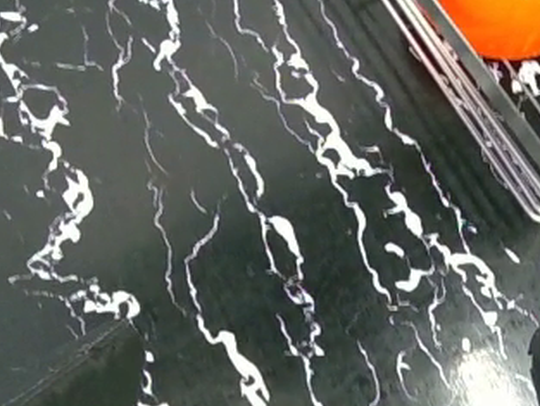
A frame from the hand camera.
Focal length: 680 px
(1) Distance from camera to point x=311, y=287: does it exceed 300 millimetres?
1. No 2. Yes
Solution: 2. Yes
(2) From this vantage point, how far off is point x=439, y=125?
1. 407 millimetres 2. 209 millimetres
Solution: 1. 407 millimetres
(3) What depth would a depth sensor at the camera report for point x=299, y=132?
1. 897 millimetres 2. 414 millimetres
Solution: 2. 414 millimetres
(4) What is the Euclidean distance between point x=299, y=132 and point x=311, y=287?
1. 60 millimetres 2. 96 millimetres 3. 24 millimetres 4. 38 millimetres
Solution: 2. 96 millimetres
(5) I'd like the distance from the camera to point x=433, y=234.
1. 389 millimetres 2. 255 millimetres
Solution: 1. 389 millimetres
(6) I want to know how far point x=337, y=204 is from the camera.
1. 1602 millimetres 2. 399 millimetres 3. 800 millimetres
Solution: 2. 399 millimetres
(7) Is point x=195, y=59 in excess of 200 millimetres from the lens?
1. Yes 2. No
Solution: 1. Yes
